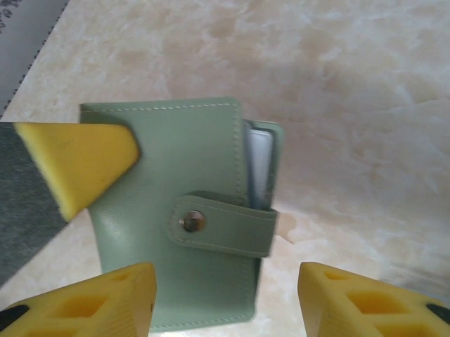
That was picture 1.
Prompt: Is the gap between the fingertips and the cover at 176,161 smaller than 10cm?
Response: yes

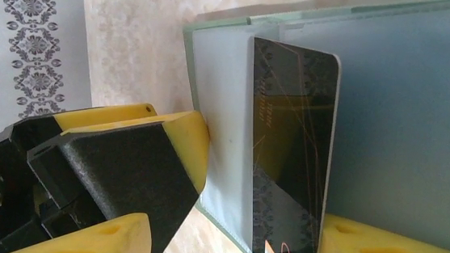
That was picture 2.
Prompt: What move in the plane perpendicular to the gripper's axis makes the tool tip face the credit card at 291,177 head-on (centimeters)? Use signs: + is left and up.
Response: -1.7, 1.6

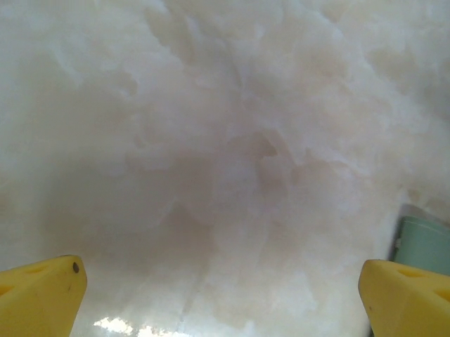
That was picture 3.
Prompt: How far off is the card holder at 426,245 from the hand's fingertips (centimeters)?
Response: 12.1

